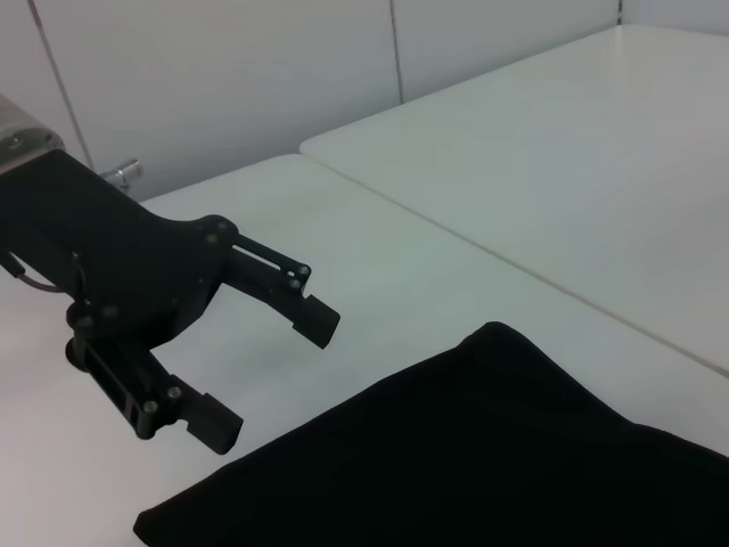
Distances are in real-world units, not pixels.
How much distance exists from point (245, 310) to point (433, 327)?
15.2cm

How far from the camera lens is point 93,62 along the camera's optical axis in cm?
74.7

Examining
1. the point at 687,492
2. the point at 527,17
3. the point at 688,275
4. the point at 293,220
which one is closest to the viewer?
the point at 687,492

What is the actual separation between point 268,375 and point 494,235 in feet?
0.764

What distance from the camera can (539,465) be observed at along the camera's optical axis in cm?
36.6

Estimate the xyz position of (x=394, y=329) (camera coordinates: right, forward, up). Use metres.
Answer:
(0.017, 0.487, -0.038)

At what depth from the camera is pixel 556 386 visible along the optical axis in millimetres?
407

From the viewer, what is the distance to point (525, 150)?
2.367 ft

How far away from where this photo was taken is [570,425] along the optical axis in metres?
0.385

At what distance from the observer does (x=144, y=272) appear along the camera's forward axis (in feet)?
1.021

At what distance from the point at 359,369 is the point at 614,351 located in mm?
163

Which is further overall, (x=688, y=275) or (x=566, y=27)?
(x=566, y=27)

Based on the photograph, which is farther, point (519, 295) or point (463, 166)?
point (463, 166)

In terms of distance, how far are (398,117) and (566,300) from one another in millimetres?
447

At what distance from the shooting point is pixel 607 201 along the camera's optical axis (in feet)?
1.982

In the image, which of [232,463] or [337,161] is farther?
[337,161]

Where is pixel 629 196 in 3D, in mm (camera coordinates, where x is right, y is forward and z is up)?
(225, 605, 69)

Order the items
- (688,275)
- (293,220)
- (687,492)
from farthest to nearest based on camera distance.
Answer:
(293,220), (688,275), (687,492)

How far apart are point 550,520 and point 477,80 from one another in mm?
722

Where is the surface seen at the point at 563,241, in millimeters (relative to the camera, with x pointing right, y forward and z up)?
(155, 559, 28)

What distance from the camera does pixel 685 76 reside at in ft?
2.731

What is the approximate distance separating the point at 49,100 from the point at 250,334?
0.418 m

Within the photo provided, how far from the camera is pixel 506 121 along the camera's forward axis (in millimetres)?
803
